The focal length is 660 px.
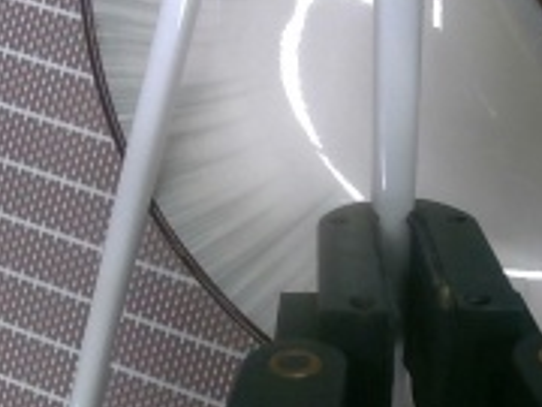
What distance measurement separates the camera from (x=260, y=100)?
0.455ft

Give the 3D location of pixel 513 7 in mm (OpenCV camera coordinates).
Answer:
(50, -40, 131)

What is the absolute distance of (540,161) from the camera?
0.131 meters

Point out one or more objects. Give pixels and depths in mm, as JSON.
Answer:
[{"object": "shiny white plate", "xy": [296, 73], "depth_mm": 139}, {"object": "white chopstick", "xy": [398, 25], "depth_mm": 86}]

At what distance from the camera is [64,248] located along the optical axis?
16.3cm

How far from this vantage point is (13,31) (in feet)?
0.537

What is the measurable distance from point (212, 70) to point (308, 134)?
24 mm

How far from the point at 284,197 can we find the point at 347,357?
2.58 inches

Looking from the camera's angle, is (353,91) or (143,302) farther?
(143,302)

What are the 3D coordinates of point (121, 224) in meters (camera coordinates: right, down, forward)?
(-0.026, 0.004, 0.117)

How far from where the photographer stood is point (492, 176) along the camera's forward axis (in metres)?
0.134

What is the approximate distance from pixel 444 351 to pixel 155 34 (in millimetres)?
85

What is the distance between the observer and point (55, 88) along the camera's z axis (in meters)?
0.162

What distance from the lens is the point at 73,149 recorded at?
0.529 ft

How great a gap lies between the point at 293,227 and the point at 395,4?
0.060 m

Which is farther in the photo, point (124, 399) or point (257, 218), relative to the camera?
point (124, 399)

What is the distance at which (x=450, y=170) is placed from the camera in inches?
5.33
